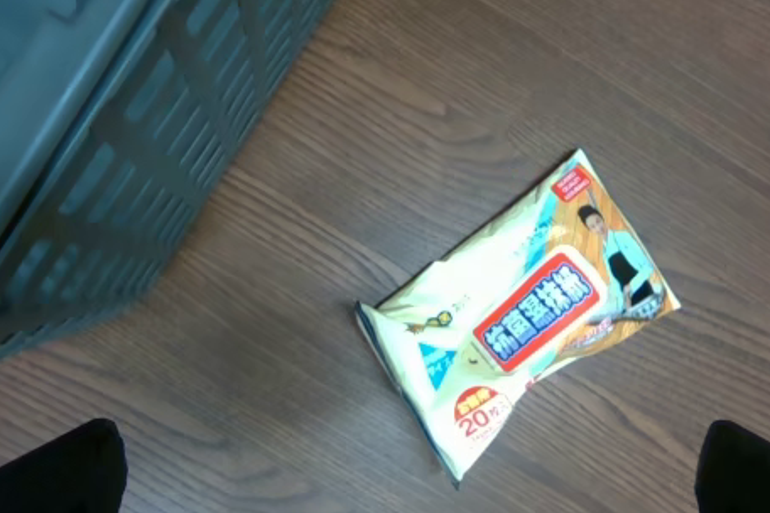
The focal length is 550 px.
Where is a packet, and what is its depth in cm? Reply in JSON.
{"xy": [547, 287], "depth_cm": 36.8}
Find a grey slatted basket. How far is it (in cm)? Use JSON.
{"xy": [68, 90], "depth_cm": 13.1}
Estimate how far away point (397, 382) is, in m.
0.359
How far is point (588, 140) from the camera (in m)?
0.422
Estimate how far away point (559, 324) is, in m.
0.359
